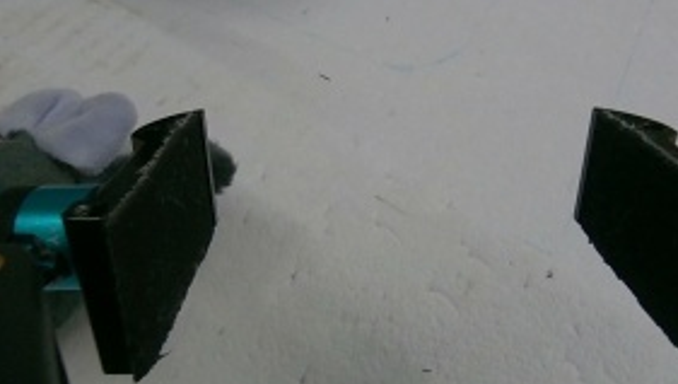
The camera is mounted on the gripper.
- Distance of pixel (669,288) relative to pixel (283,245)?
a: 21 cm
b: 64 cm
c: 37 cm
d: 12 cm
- d: 12 cm
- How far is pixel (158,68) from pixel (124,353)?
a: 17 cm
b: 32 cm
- a: 17 cm
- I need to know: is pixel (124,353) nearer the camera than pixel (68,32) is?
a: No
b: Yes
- b: Yes
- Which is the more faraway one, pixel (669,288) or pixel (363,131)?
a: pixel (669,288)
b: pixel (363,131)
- b: pixel (363,131)
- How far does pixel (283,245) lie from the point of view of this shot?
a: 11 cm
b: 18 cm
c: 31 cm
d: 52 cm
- b: 18 cm
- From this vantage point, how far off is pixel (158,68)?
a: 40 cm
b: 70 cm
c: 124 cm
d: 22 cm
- d: 22 cm
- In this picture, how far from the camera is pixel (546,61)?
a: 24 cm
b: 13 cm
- a: 24 cm
